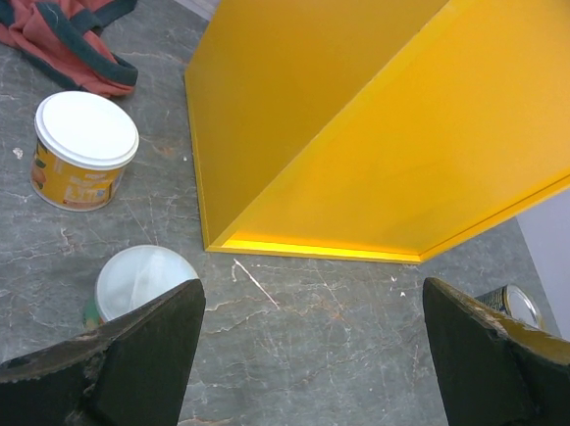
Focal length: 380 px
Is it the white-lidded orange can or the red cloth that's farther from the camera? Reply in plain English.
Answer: The red cloth lies farther out.
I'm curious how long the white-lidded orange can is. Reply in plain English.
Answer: I'd guess 3.6 in.
